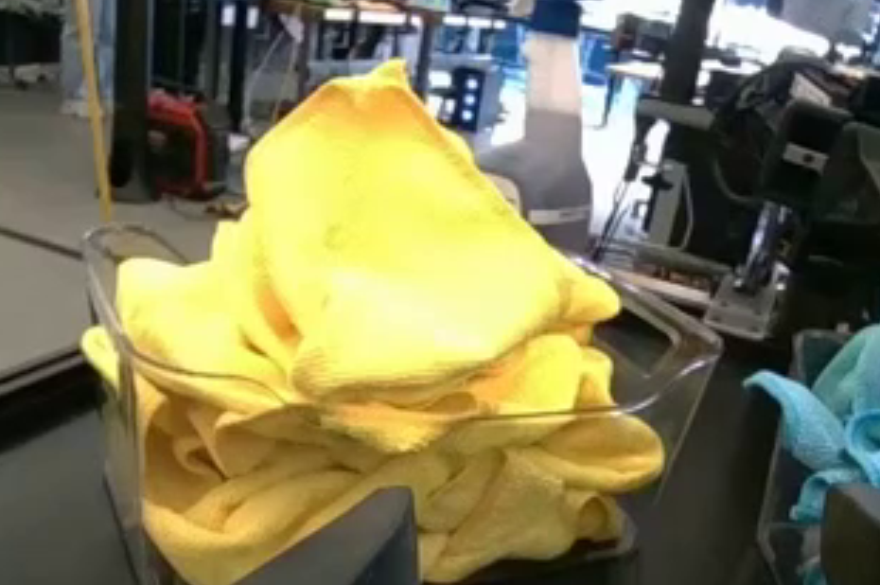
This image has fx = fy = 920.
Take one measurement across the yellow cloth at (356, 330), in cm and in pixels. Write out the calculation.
Actual size ≈ 19.1 cm
Opposite edges: (291, 114), (432, 582)
Size in pixels = √((432 − 291)² + (582 − 114)²) = 489 px
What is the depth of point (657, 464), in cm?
42.1
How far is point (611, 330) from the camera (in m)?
0.773
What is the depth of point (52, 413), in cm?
45.6
